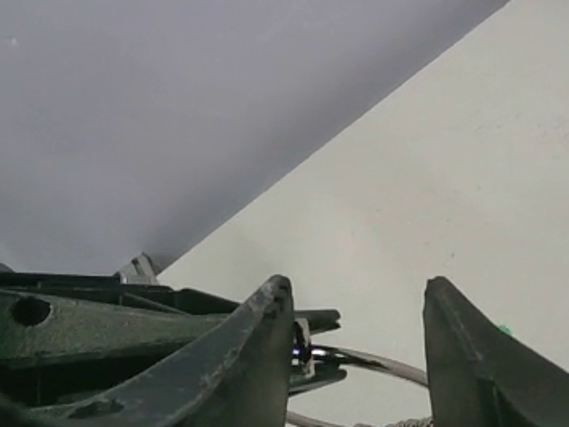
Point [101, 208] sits 835 millimeters from the camera.
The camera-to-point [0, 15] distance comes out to 689 millimeters.
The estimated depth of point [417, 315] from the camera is 594 millimeters.
